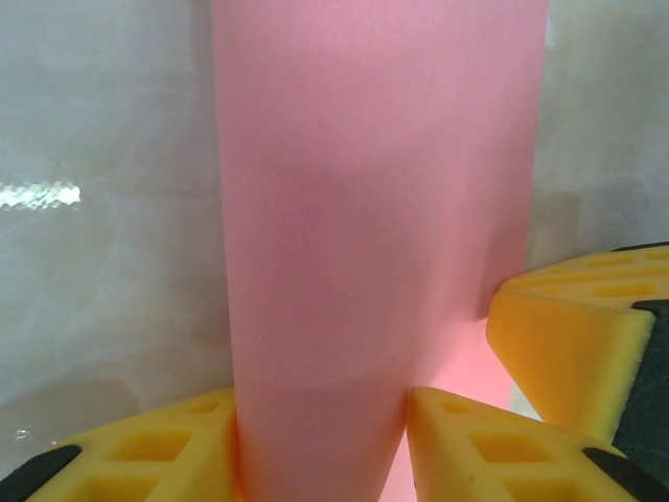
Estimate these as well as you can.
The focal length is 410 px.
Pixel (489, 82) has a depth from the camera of 9.2 cm.
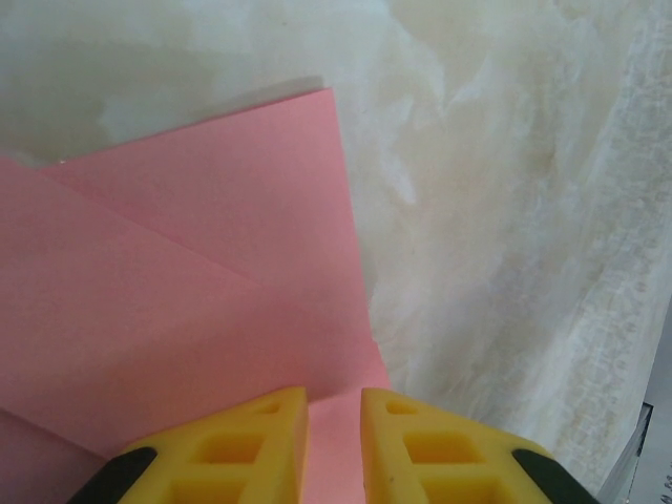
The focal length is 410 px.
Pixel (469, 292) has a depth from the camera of 13.6 cm.
